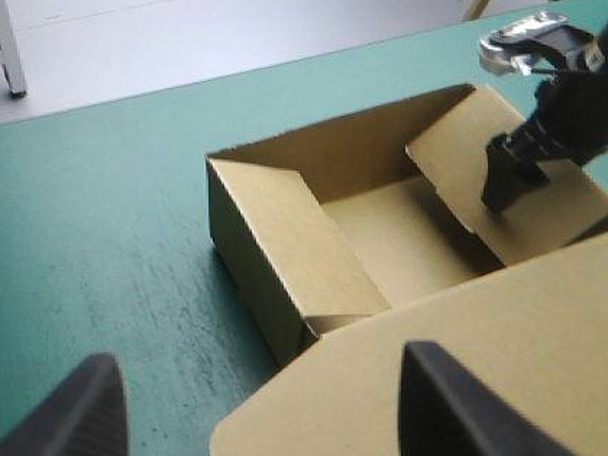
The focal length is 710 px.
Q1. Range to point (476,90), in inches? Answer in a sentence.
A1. The estimated depth of point (476,90) from the camera is 27.1 inches.

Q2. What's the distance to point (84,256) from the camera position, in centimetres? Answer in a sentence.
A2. The camera is separated from point (84,256) by 65.5 centimetres.

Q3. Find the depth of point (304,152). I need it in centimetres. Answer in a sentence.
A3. In this image, the depth of point (304,152) is roughly 65.9 centimetres.

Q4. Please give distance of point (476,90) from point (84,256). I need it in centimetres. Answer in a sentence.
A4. A straight line from point (476,90) to point (84,256) would be 40.0 centimetres long.

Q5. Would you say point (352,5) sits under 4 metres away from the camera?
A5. Yep.

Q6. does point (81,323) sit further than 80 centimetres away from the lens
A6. Nope.

